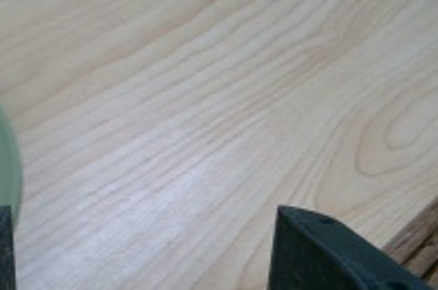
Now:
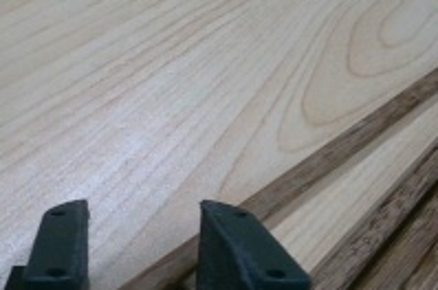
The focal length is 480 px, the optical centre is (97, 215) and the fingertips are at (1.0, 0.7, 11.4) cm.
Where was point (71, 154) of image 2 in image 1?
[124, 235]
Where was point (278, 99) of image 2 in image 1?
[295, 193]
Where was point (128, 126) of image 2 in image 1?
[171, 212]
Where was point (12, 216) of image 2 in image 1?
[76, 286]
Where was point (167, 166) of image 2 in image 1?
[201, 248]
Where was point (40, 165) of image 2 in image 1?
[99, 243]
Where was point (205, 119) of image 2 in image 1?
[234, 209]
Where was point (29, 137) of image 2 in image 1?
[91, 218]
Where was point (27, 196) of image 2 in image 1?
[88, 269]
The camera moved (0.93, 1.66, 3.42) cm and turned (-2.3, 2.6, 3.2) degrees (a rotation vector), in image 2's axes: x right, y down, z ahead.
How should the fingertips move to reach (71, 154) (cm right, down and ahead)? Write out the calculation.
Same point in image 1: (124, 235)
Lens distortion: small
With the camera's turn undone = (124, 235) rotated by (2.3, -2.6, -3.2) degrees = (103, 215)
Shift in y = 215 - 154 = 61 px
Pixels from centre = 215 - 215 = 0 px
Depth = (focal length · move down - pixels from centre · move ahead) / shift = (480 · 1.66 - 0 · 3.42) / 61 = (796.8 - 0) / 61 = 796.8 / 61 = 13.1 cm
Right of the camera = (x - centre x) · depth / focal length = (71 - 97) · 13.1 / 480 = -0.7 cm
Down from the camera = (y - centre y) · depth / focal length = (154 - 215) · 13.1 / 480 = -1.7 cm
Offset = (right, down, depth) - fingertips = (-0.7, -1.7, 13.1) - (1.0, 0.7, 11.4) = (-1.7, -2.4, 1.7) cm
Is that point where the fingertips would close? no
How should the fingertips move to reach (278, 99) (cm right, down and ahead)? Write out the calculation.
Same point in image 1: (295, 193)
Lens distortion: small
With the camera's turn undone = (295, 193) rotated by (2.3, -2.6, -3.2) degrees = (268, 164)
Shift in y = 164 - 99 = 65 px
Pixels from centre = 164 - 215 = -51 px
Depth = (focal length · move down - pixels from centre · move ahead) / shift = (480 · 1.66 - (-51) · 3.42) / 65 = (796.8 - (-174.42)) / 65 = 971.22 / 65 = 14.9 cm
Right of the camera = (x - centre x) · depth / focal length = (278 - 97) · 14.9 / 480 = 5.6 cm
Down from the camera = (y - centre y) · depth / focal length = (99 - 215) · 14.9 / 480 = -3.6 cm
Offset = (right, down, depth) - fingertips = (5.6, -3.6, 14.9) - (1.0, 0.7, 11.4) = (4.6, -4.3, 3.5) cm
Is that point where the fingertips would close? no
